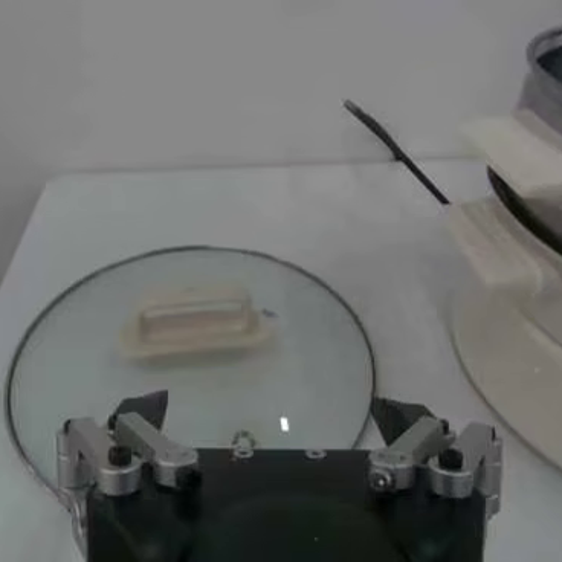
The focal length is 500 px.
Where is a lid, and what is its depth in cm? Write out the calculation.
Position in the image: (213, 324)
Edges: (10, 379), (365, 335)
Span in the image = √((365 − 10)² + (379 − 335)²) = 358 px
True span ≈ 27.6 cm
Depth = focal length × true span ÷ span in the image = 500 × 27.6 ÷ 358 = 38.5 cm
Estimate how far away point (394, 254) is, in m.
0.497
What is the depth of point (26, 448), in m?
0.330
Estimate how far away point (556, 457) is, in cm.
31.1
